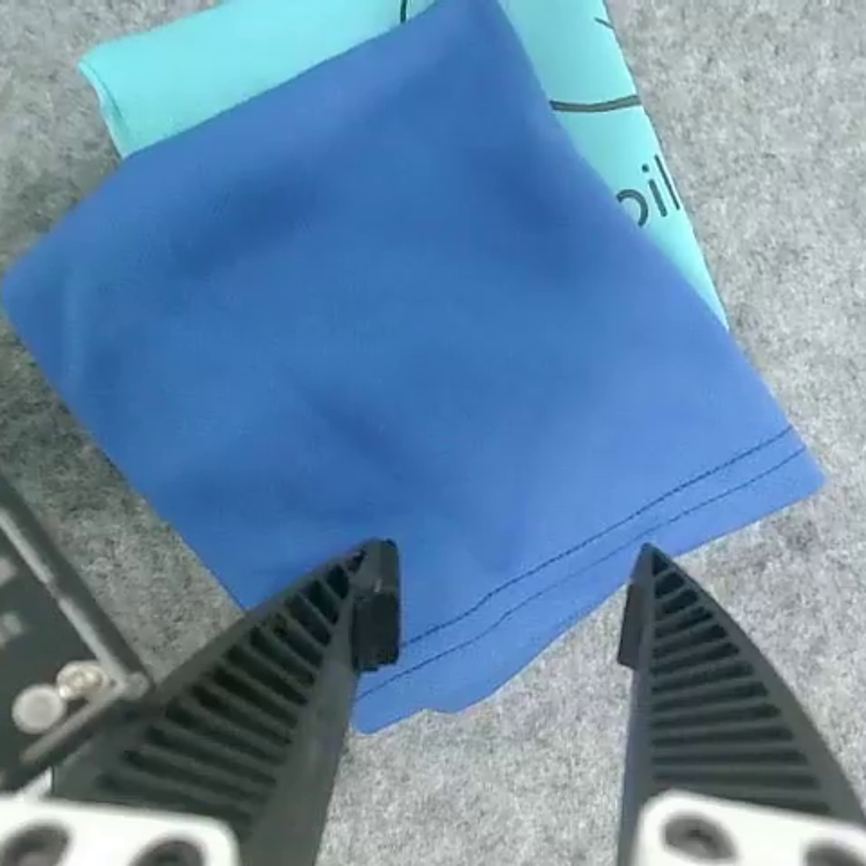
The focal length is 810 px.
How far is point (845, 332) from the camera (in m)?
0.295
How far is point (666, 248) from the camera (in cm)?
25.8
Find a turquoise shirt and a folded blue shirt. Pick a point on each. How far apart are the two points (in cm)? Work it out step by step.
Turquoise shirt: pixel (224, 65), depth: about 21.4 cm
Folded blue shirt: pixel (390, 359), depth: about 20.7 cm
Gap across the image: about 8.9 cm
Depth gap = 21.4 - 20.7 = 0.7 cm
Straight-line distance = sqrt(gap across the image^2 + depth gap^2) = sqrt(8.9^2 + 0.7^2) = 8.9 cm
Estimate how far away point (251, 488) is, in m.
0.204
